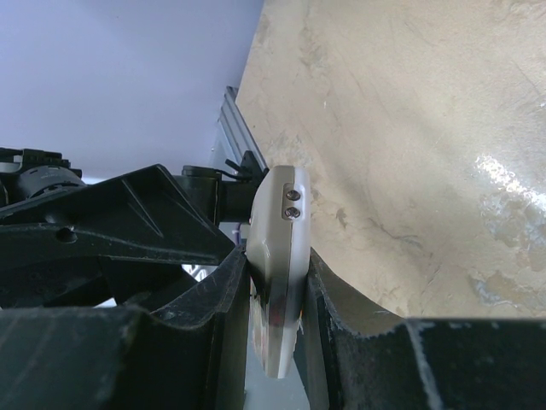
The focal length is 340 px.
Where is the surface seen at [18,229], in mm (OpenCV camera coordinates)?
(-120, 9, 152)

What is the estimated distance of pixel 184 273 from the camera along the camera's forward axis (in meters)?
0.24

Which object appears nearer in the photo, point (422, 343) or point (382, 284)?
point (422, 343)

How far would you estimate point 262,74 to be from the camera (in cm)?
55.2

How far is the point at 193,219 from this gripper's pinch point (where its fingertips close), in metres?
0.06

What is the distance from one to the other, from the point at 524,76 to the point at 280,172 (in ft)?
0.59

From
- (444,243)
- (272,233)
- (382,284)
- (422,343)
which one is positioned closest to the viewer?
(422,343)

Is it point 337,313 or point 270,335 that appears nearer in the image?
point 337,313

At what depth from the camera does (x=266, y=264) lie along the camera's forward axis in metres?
0.11

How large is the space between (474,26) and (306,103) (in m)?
0.22

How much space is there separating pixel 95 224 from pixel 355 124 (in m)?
0.26

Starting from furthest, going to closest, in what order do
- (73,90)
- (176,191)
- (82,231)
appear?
1. (73,90)
2. (176,191)
3. (82,231)

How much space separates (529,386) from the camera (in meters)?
0.03

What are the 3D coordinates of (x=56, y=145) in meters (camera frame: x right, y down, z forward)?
(-0.448, -0.130, 0.666)

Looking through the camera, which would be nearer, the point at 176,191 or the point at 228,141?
the point at 176,191

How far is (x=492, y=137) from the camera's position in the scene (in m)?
0.22

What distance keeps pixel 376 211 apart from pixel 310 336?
229 mm

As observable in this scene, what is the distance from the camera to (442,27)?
0.835 feet

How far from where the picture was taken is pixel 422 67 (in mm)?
270

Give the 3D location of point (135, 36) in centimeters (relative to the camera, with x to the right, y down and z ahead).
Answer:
(-24.5, -29.4, 56.2)

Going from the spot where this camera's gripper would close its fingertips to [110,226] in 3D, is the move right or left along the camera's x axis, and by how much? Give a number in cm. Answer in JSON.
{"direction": "left", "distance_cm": 8.7}

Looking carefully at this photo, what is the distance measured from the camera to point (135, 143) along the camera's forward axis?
71.6cm

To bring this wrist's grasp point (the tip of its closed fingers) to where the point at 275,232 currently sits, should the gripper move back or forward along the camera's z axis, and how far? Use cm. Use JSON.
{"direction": "back", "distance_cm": 4.0}

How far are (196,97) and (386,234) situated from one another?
52.6 cm

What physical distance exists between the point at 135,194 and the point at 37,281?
0.235ft

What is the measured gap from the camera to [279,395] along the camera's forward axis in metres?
0.46

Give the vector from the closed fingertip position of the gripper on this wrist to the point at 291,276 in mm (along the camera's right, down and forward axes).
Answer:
(5, 4, -40)
